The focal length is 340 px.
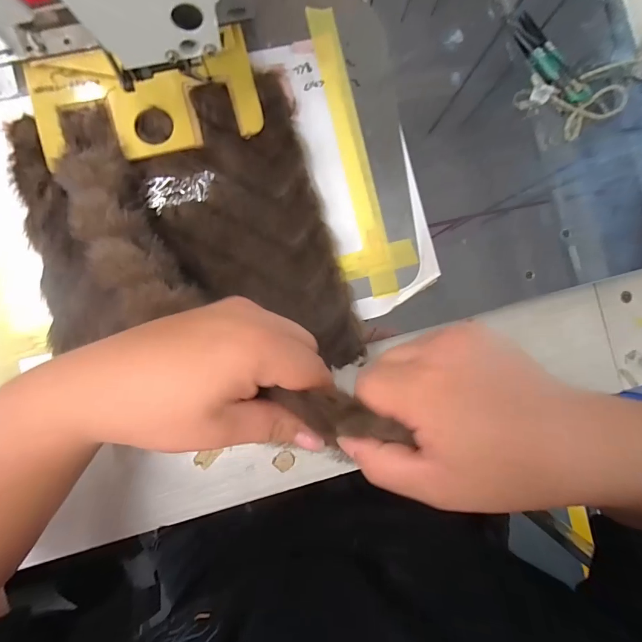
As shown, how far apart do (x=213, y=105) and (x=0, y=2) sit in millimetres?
143

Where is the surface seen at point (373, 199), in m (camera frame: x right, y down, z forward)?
(0.047, -0.111, 0.310)

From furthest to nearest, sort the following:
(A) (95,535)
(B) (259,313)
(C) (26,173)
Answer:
(A) (95,535)
(C) (26,173)
(B) (259,313)

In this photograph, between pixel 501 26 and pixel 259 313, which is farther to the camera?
pixel 501 26

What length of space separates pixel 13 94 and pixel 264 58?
22.0 cm

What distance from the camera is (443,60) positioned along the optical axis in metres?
0.318

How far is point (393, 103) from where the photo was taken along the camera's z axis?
313 millimetres

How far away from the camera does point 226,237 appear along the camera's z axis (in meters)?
0.292

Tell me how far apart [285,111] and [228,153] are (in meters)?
0.062

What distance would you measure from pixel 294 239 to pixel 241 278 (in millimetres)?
57

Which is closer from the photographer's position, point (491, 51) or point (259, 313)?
point (259, 313)

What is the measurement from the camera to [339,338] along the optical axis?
11.54 inches

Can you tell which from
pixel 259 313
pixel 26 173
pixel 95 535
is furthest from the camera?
pixel 95 535

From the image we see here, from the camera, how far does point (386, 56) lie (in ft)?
1.036

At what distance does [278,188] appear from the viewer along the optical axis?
293 millimetres

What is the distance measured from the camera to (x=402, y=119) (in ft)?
1.023

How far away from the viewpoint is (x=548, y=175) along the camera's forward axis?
326 mm

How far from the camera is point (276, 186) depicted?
293mm

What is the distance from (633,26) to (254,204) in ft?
1.381

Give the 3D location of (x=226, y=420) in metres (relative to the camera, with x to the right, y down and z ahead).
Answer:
(-0.048, 0.050, 0.174)

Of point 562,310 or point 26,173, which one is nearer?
point 26,173

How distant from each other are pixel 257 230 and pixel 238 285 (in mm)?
51

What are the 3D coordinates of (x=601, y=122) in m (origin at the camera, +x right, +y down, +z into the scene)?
(0.269, -0.191, 0.324)
